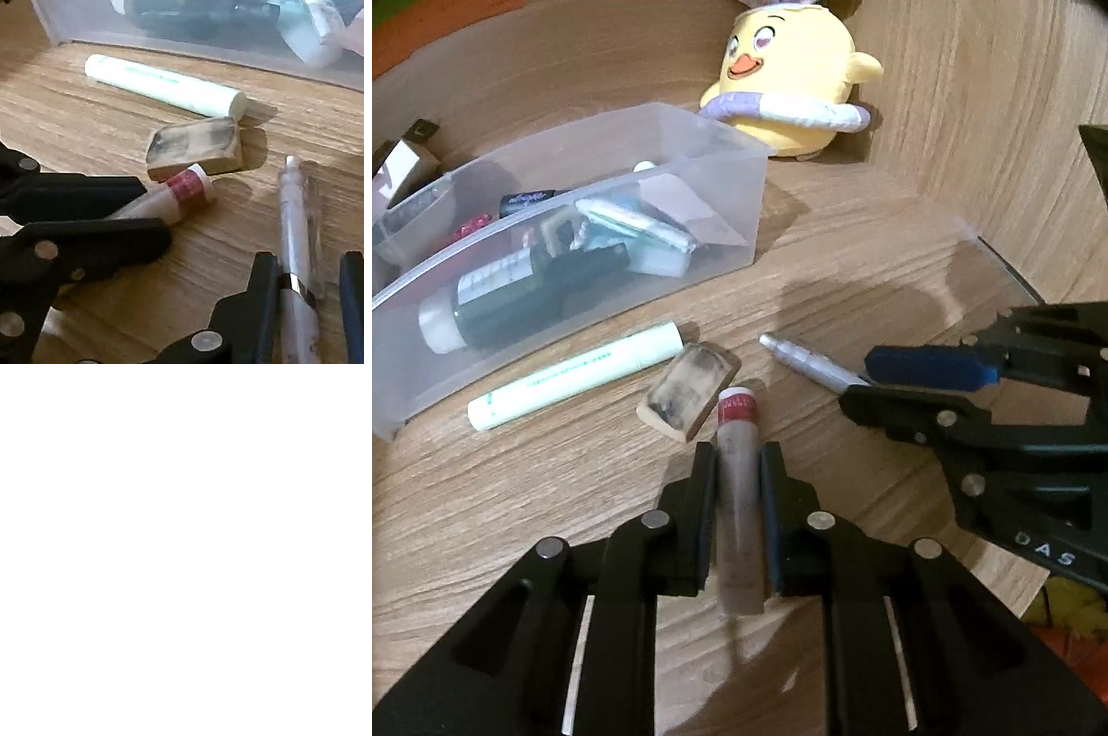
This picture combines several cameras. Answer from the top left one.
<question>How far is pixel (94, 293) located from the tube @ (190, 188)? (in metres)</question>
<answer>0.055 meters</answer>
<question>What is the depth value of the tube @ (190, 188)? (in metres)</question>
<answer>0.149 meters</answer>
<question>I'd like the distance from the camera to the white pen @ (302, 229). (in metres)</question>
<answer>0.125 meters</answer>
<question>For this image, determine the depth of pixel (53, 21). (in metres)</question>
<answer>0.270 meters</answer>
